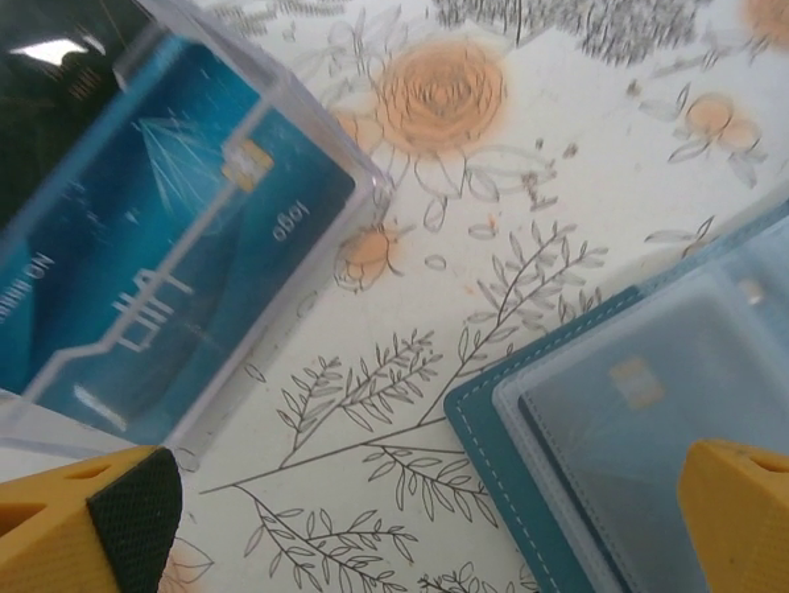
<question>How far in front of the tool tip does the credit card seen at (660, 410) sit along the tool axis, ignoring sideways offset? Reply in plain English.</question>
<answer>2.7cm forward.</answer>
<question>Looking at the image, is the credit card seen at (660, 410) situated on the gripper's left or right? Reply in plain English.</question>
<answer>The credit card seen at (660, 410)? right.</answer>
